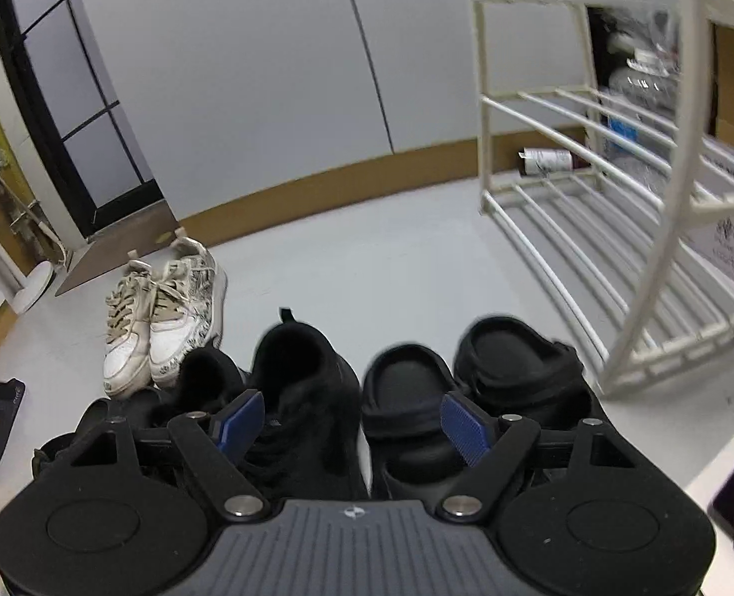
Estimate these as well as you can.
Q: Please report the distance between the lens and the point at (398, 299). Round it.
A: 0.52 meters, roughly.
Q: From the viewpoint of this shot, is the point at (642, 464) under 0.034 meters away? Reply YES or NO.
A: NO
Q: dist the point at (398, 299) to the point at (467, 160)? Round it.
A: Looks like 0.40 meters.
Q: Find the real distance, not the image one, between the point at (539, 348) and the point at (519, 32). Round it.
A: 0.60 meters
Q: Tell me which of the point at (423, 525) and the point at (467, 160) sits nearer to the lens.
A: the point at (423, 525)
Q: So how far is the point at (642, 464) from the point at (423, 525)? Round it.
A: My estimate is 0.05 meters.
